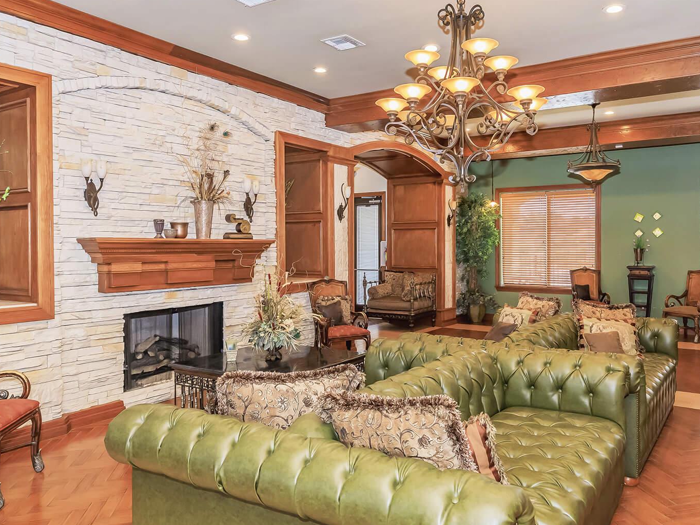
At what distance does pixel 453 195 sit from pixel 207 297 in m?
5.21

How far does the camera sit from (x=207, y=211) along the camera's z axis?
17.8ft

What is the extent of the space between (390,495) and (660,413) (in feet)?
9.82

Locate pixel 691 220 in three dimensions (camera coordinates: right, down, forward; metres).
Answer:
(5.28, -0.64, 7.93)

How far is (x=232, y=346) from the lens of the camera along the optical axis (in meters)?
4.42

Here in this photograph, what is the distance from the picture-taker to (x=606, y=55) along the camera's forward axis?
4.71 meters

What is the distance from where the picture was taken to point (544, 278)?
9.57 m

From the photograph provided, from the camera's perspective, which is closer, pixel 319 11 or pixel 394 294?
pixel 319 11

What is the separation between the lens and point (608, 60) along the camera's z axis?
186 inches

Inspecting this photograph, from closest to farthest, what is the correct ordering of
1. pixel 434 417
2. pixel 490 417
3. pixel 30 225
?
pixel 434 417, pixel 490 417, pixel 30 225

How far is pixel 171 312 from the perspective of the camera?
547 centimetres

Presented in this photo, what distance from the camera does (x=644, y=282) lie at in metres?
8.32

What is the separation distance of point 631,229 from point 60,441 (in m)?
7.98

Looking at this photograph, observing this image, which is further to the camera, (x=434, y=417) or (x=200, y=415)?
(x=200, y=415)

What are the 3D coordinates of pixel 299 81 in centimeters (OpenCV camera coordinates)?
(-49, -192, 605)

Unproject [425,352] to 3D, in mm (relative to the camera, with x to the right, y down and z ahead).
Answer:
(494, 567, 3519)

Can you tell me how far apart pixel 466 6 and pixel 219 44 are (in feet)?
7.39

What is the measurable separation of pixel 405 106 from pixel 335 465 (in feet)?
9.04

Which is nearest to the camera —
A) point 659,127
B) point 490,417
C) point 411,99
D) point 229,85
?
point 490,417

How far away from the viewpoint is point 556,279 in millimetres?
9431

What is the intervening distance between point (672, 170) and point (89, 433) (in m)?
8.27

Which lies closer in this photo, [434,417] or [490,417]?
[434,417]

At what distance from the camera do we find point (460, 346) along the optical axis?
3.54 metres
